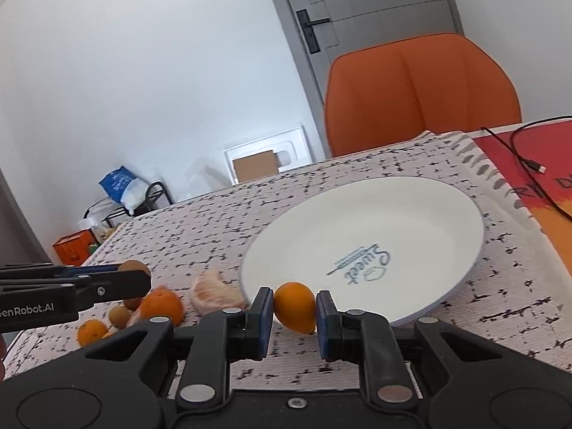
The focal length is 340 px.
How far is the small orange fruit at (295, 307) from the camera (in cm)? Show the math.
Real size ≈ 2.0 cm
Edges: (295, 282), (295, 331)
Size in the image = 331 - 282 = 49 px
Distance from the camera = focal length · real size / size in the image = 340 · 2.0 / 49 = 13.9 cm
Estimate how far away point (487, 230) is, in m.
0.27
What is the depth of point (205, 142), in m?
1.87
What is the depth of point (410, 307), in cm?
22.3
